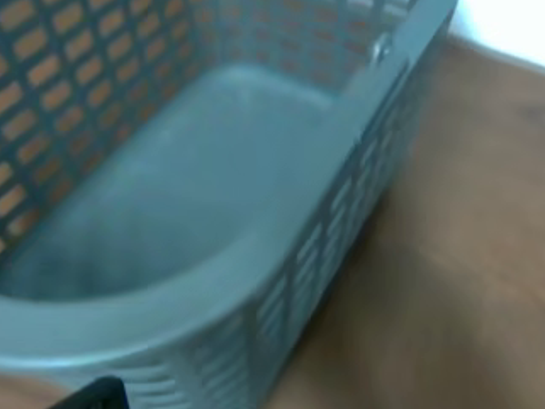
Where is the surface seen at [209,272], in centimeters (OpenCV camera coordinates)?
(-1.7, 2.0, 16.5)

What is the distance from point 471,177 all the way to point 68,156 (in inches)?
14.69

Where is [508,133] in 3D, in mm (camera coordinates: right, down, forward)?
(265, -81, 588)

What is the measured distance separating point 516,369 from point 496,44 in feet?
1.429

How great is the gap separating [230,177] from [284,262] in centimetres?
35.5

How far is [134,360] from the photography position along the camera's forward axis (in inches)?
6.05

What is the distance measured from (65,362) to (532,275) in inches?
17.01

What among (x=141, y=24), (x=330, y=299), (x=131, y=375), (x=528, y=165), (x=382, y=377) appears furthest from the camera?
(x=528, y=165)

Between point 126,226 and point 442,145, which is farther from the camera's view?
point 442,145

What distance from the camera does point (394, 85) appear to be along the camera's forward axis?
8.62 inches

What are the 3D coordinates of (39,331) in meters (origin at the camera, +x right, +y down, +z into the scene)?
(-0.059, 0.033, 0.153)

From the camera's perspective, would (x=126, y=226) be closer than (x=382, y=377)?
No

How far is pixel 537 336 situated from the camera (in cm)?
43.2

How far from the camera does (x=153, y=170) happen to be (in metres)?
0.528

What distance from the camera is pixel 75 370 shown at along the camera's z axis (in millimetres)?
153

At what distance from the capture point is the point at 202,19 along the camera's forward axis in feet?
1.828

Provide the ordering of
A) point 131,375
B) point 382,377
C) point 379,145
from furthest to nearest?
point 382,377 → point 379,145 → point 131,375

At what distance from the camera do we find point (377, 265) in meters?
0.486

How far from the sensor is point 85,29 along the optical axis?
45.8cm

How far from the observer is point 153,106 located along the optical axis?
1.798 ft

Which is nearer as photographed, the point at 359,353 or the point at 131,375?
the point at 131,375

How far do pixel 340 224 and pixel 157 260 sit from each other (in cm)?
17.9

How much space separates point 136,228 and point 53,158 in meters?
0.083
